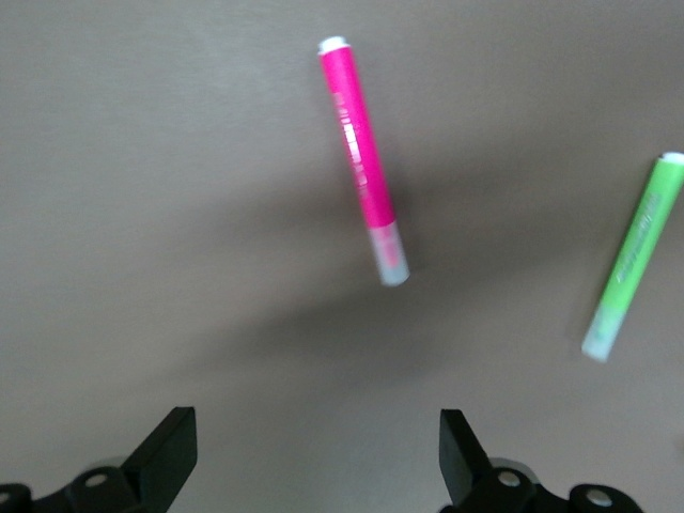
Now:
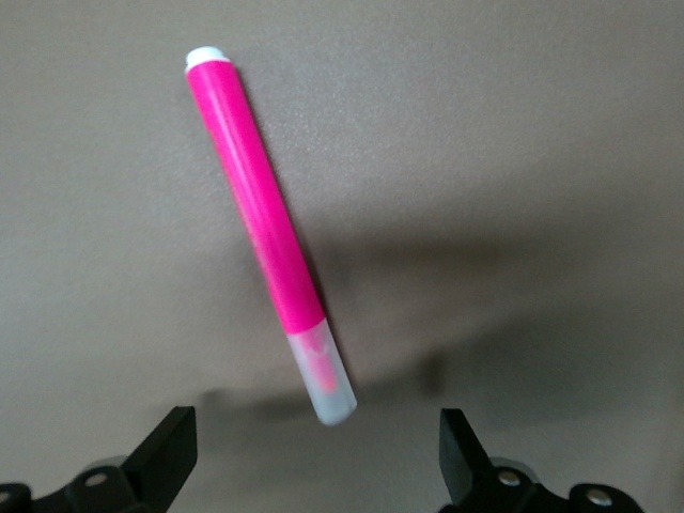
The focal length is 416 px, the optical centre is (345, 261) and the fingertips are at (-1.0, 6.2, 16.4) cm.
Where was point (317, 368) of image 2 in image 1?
[387, 251]
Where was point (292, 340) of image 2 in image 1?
[372, 232]
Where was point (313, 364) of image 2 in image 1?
[385, 248]
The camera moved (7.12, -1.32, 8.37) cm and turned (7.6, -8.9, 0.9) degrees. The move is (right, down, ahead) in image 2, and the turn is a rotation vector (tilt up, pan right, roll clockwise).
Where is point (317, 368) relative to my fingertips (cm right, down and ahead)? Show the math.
Match in image 1: (387, 251)
Lens distortion: small
Without the rotation = (387, 251) rotated by (-7.6, 8.9, -0.9) degrees = (455, 306)
Disparity in x = 455 − 317 = 138 px
Pixels from centre = 455 − 345 = 110 px
Depth = (focal length × move right − pixels from centre × move ahead) / disparity = (416 × 7.12 − 110 × 8.37) / 138 = (2961.92 − 920.7) / 138 = 2041.22 / 138 = 14.8 cm
Right of the camera = (x − centre x) × depth / focal length = (317 − 345) × 14.8 / 416 = -1.0 cm
Down from the camera = (y − centre y) × depth / focal length = (368 − 261) × 14.8 / 416 = 3.8 cm
From the fingertips = (right, down, depth) − fingertips = (-1.0, 3.8, 14.8) − (-1.0, 6.2, 16.4) = (0.0, -2.4, -1.6) cm
Is that point where the fingertips would close? no
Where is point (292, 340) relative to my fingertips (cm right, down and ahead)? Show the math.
Match in image 1: (372, 232)
Lens distortion: small
Without the rotation = (372, 232) rotated by (-7.6, 8.9, -0.9) degrees = (438, 286)
Disparity in x = 438 − 292 = 146 px
Pixels from centre = 438 − 345 = 93 px
Depth = (focal length × move right − pixels from centre × move ahead) / disparity = (416 × 7.12 − 93 × 8.37) / 146 = (2961.92 − 778.41) / 146 = 2183.51 / 146 = 15.0 cm
Right of the camera = (x − centre x) × depth / focal length = (292 − 345) × 15.0 / 416 = -1.9 cm
Down from the camera = (y − centre y) × depth / focal length = (340 − 261) × 15.0 / 416 = 2.8 cm
From the fingertips = (right, down, depth) − fingertips = (-1.9, 2.8, 15.0) − (-1.0, 6.2, 16.4) = (-0.9, -3.4, -1.4) cm
Is that point where the fingertips would close? no
